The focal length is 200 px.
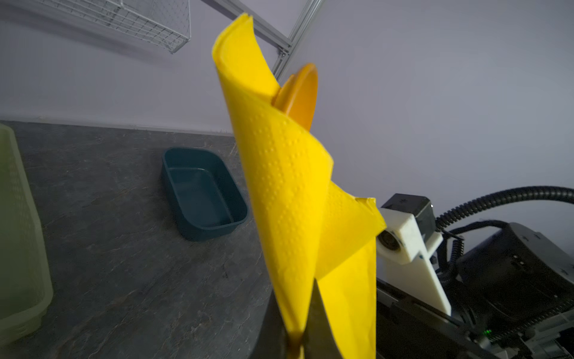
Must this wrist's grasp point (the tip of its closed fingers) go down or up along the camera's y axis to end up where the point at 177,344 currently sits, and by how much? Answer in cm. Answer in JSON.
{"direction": "down", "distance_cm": 20.0}

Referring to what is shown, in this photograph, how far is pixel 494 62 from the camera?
487 millimetres

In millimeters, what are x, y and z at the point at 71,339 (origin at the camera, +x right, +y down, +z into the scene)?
(-289, 200, 266)

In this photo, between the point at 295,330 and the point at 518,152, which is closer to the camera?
the point at 295,330

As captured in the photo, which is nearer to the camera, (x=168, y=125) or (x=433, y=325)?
(x=433, y=325)

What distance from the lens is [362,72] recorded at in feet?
2.12

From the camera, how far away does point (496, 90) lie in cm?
49.0

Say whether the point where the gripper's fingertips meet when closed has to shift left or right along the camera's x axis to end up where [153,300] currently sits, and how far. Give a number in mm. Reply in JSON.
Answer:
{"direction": "left", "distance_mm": 232}

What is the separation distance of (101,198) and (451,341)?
554 millimetres

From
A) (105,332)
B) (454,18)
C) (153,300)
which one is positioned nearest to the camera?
(105,332)

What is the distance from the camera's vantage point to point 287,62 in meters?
0.78

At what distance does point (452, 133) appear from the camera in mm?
542

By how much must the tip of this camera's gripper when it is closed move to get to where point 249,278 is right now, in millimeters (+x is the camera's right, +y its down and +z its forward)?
(-94, 171, 376)

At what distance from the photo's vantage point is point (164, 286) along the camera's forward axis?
1.193ft

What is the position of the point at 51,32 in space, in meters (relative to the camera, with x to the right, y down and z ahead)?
(-0.452, -0.254, 0.380)

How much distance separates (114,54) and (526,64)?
0.94 m

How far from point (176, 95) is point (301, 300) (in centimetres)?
71.1

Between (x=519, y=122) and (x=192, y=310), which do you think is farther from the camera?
(x=519, y=122)

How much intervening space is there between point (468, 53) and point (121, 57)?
33.48 inches

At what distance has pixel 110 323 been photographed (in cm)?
29.5

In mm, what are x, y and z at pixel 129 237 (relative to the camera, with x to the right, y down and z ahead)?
(-306, 109, 383)

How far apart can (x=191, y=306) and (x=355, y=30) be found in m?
0.81

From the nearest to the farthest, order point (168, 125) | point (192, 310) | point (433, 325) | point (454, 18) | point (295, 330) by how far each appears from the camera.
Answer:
1. point (295, 330)
2. point (433, 325)
3. point (192, 310)
4. point (454, 18)
5. point (168, 125)

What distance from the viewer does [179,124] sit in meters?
0.69

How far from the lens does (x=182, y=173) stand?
0.55 meters

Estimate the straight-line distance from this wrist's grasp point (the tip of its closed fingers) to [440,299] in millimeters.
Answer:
134

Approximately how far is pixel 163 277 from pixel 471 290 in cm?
44.9
